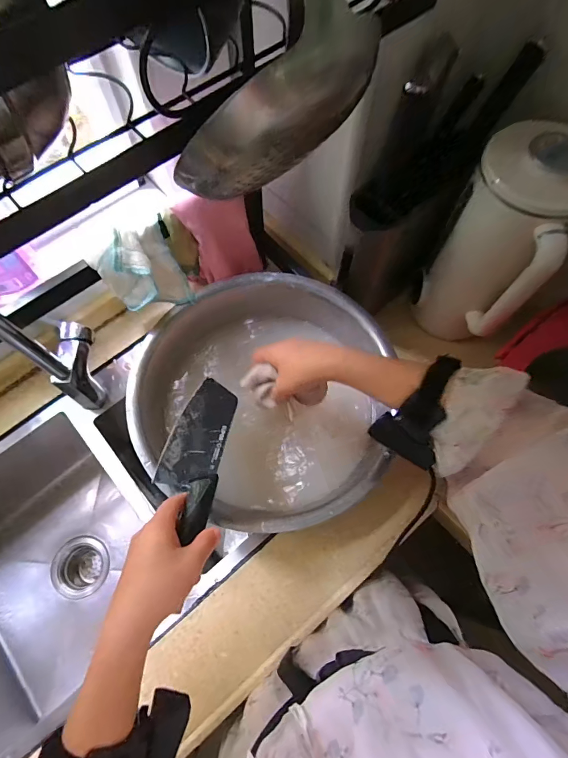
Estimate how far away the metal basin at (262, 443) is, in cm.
55.0
